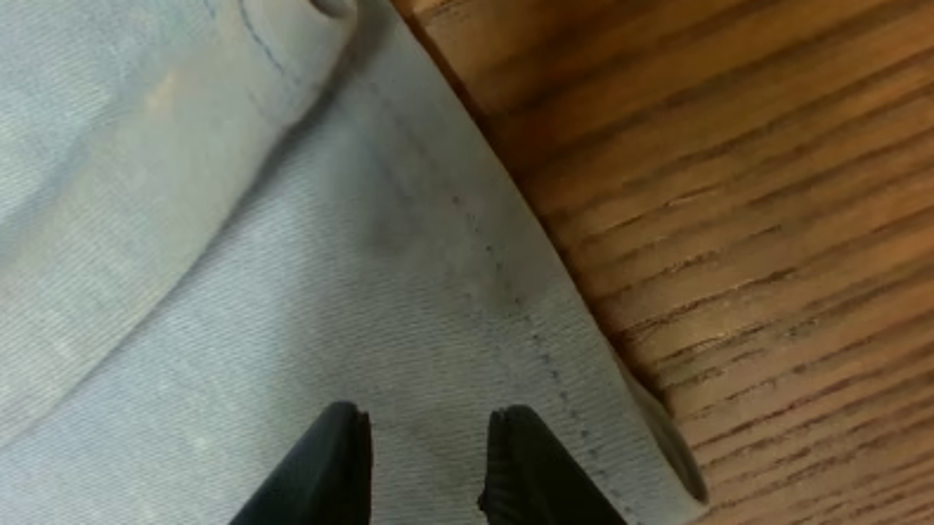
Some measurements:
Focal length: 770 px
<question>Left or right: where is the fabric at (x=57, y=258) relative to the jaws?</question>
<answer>left</answer>
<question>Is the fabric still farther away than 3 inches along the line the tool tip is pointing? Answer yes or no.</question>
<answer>no</answer>
